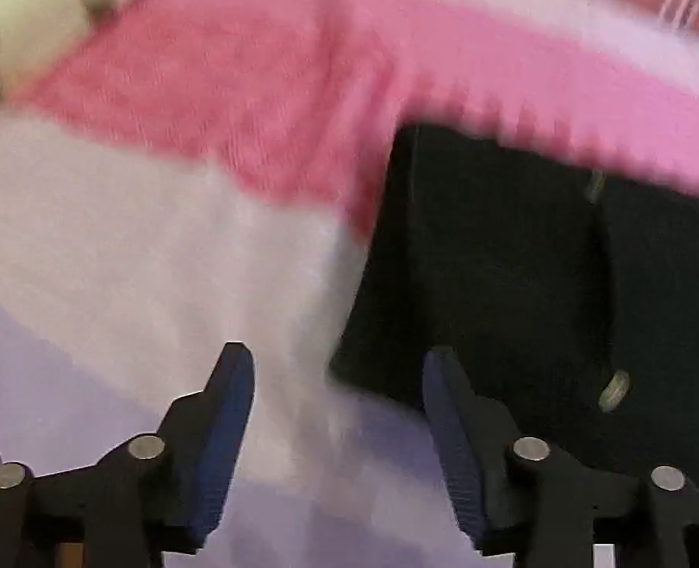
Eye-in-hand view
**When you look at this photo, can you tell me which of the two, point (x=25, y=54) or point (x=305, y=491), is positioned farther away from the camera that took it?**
Point (x=25, y=54)

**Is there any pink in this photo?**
Yes, there is pink in the photo.

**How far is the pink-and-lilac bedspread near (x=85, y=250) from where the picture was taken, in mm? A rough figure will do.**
About 221 millimeters

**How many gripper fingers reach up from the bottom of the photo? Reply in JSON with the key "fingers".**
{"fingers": 2}

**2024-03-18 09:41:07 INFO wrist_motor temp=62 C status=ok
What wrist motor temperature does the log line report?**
The log line reports a wrist motor temperature of 62 C.

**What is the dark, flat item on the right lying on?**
It is lying on a striped piece of fabric.

